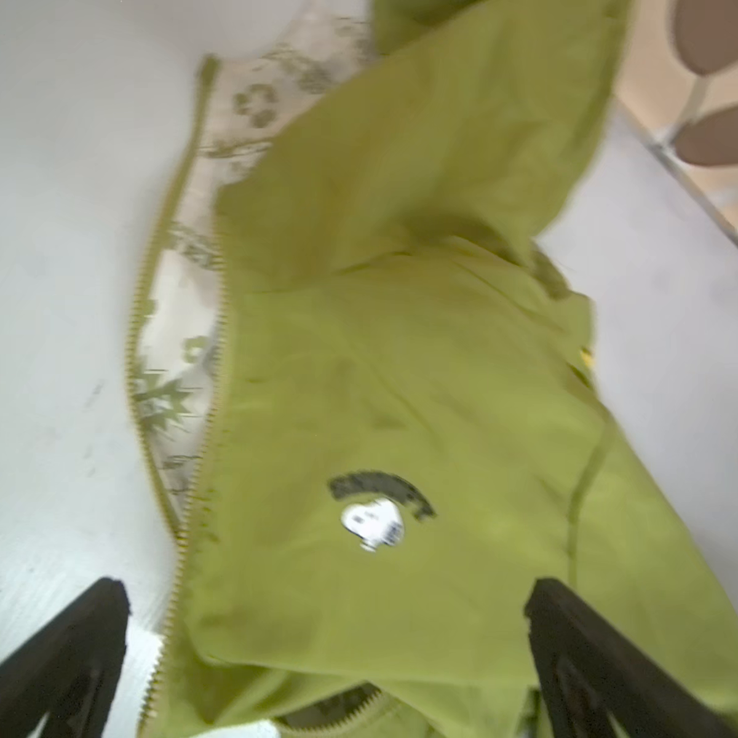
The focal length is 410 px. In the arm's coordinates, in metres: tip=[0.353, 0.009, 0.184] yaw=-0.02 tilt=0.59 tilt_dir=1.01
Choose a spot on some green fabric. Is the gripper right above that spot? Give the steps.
Green fabric: pixel (406, 336)
Where the gripper would land: (242, 477)
Error right in the image ≈ 0.096 m
Error up in the image ≈ 0.074 m
Image right, in the arm's axes = (cos(yaw), sin(yaw)) = (cos(-0.02), sin(-0.02)) = (1.000, -0.020)
Image up, in the arm's axes = (-sin(yaw), cos(yaw)) = (0.020, 1.000)
Move = error right · image right + error up · image up = 0.096 · (1.000, -0.020) + 0.074 · (0.020, 1.000) = (0.097, 0.072) m
Goal = tip + move = (0.353, 0.009) + (0.097, 0.072) = (0.450, 0.081) m
Length of the move = √(0.097² + 0.072²) = 0.121 m
Lined up (within 0.02 m)? 0.121 ≥ 0.02, so no
